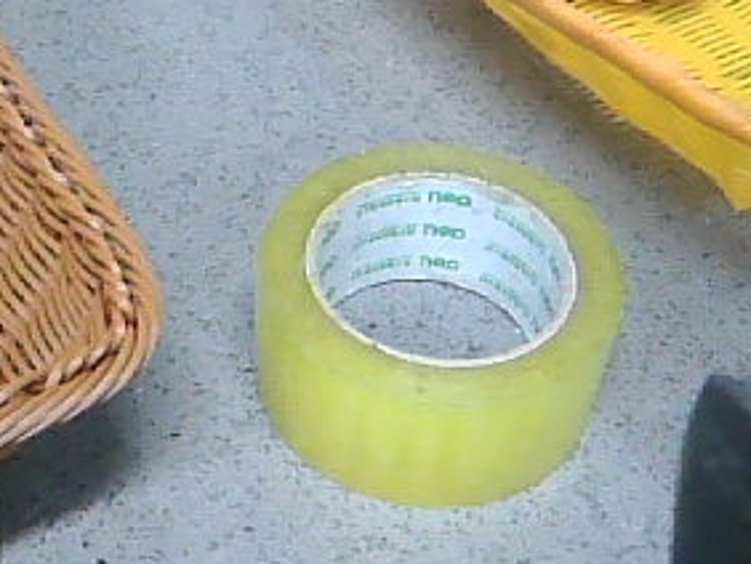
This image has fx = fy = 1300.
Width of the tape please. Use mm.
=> 104
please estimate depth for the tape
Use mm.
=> 363
